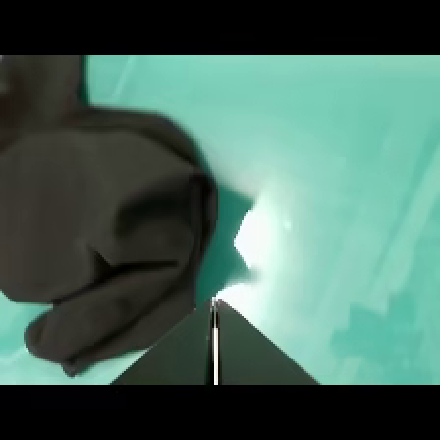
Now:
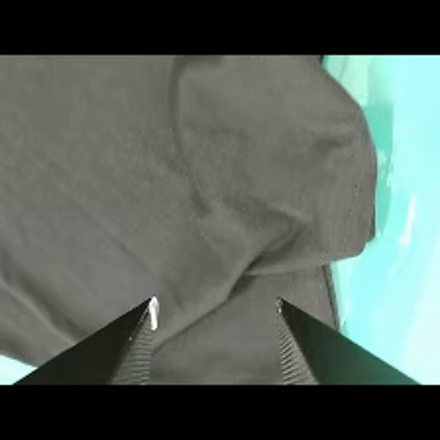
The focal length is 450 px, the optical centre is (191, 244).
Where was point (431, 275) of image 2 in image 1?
out of view
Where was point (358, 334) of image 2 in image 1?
out of view
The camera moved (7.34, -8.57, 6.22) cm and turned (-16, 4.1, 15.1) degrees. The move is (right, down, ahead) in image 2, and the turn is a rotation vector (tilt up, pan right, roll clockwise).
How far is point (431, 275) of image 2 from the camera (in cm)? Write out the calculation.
Same point in image 1: out of view, so can't triangulate
Depth by eye ~ 30.1 cm
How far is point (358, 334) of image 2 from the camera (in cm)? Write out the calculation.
Same point in image 1: out of view, so can't triangulate
Depth by eye ~ 32.9 cm
